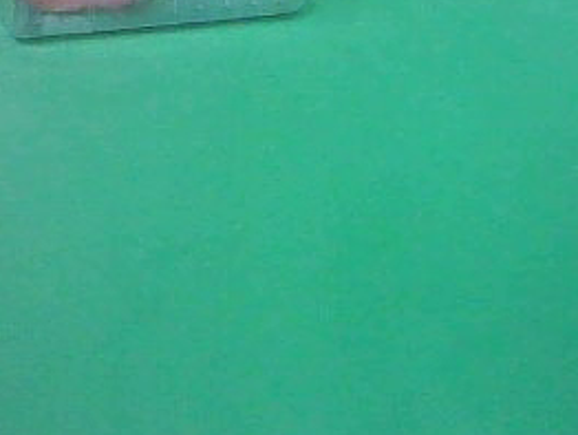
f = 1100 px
Input: How far is the surface at (93, 323) away from the surface at (250, 87)?
Output: As the crow flies, the surface at (93, 323) to the surface at (250, 87) is 11.0 cm.
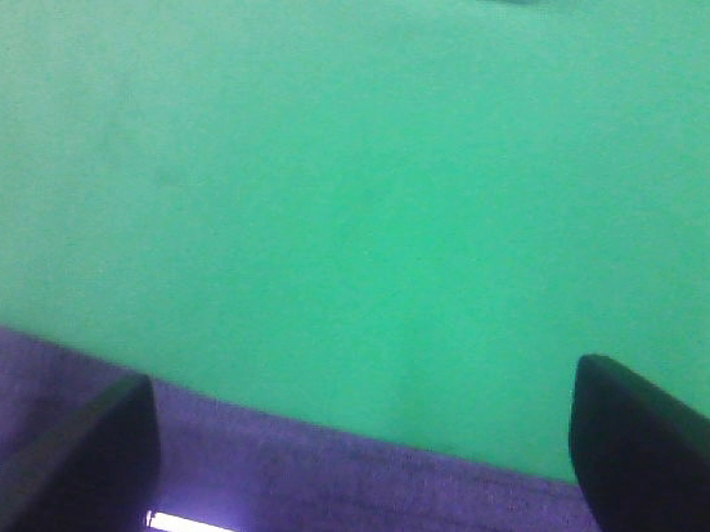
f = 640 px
Input: How far is the surface at (526, 158) away from the surface at (642, 470)?
Output: As the crow flies, the surface at (526, 158) to the surface at (642, 470) is 25.1 cm.
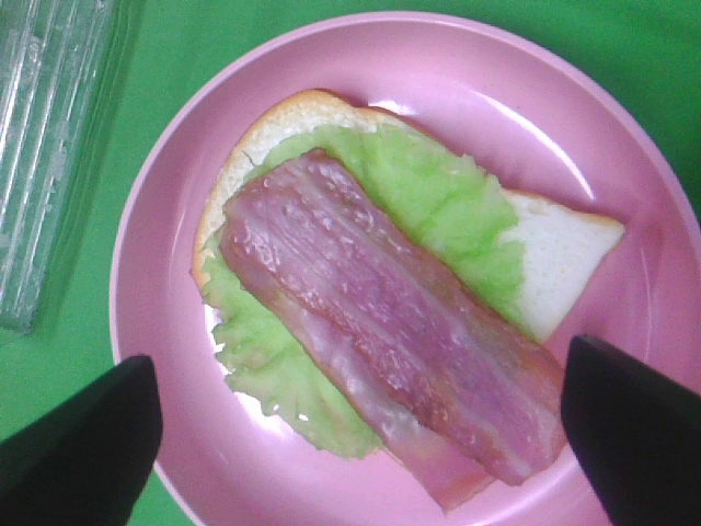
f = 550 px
Input: How far is the surface at (213, 336) away from the surface at (563, 401)?
Output: As the crow flies, the surface at (213, 336) to the surface at (563, 401) is 14.5 cm.
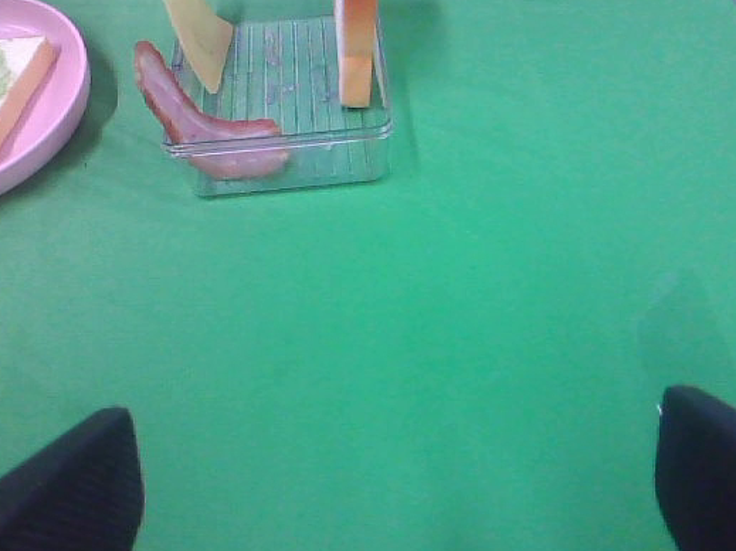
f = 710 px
Input: How far is the surface at (108, 234) away from the surface at (290, 162)?
Output: As the crow flies, the surface at (108, 234) to the surface at (290, 162) is 11.6 cm.
